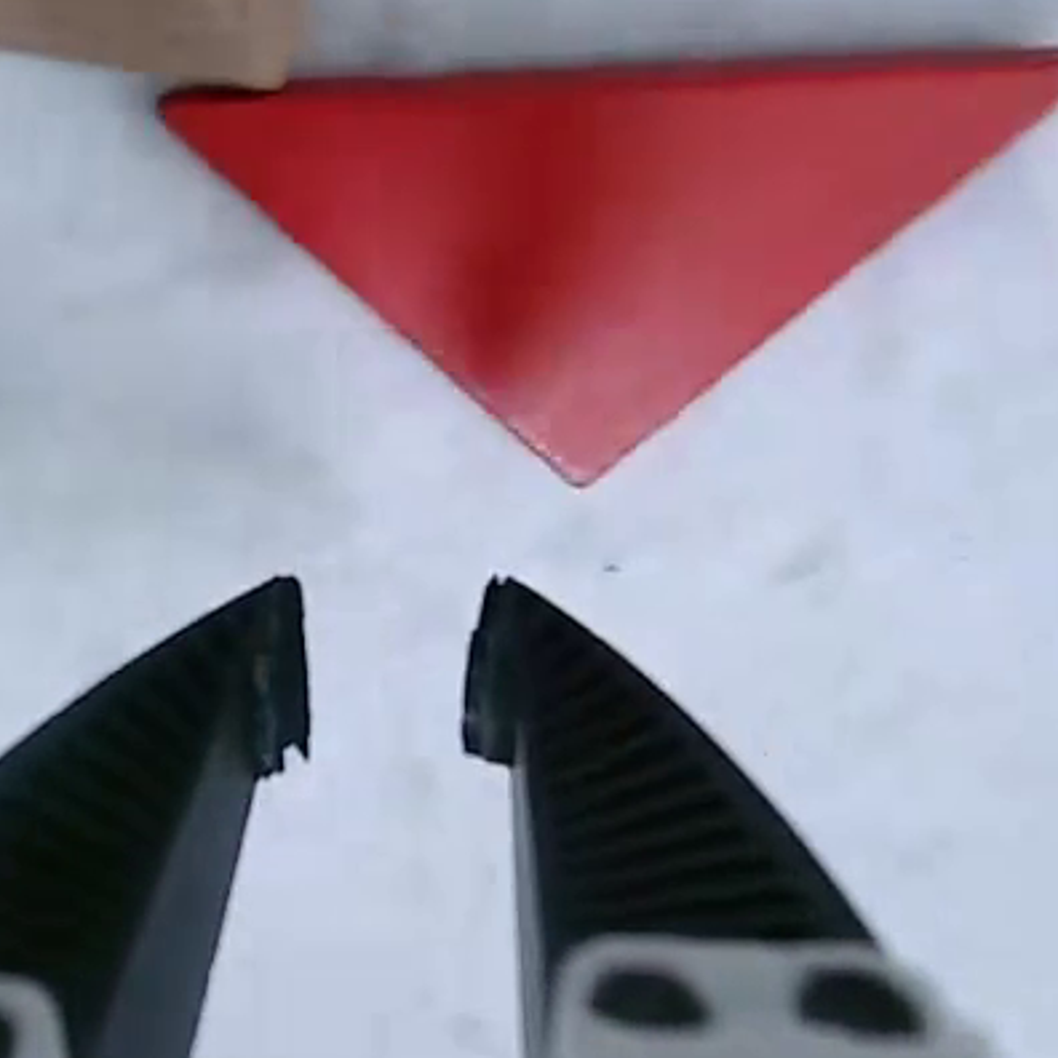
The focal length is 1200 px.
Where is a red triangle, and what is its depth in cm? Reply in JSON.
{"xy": [589, 241], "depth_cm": 13.2}
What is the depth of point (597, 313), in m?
0.136
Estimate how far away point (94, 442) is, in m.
0.156
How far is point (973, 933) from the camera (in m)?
0.185
